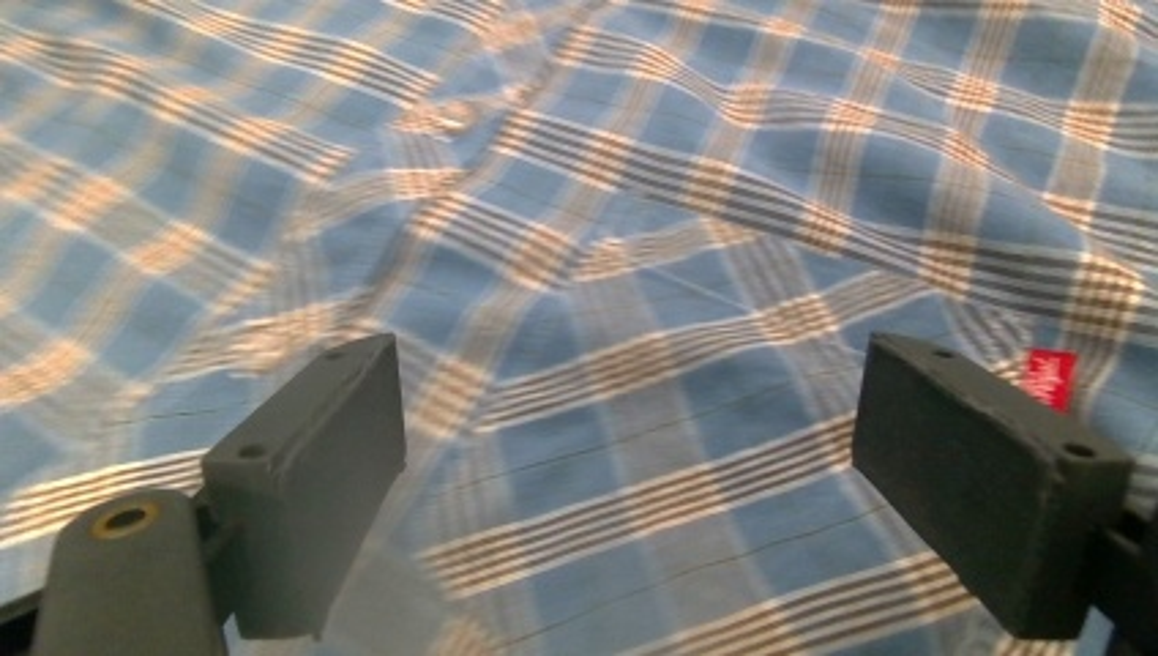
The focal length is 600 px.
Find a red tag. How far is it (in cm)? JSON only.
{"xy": [1050, 378], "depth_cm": 14.6}
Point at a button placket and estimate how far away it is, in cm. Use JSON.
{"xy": [547, 206], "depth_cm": 17.5}
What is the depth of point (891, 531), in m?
0.13
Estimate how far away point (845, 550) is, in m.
0.13
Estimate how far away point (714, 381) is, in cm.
14.8
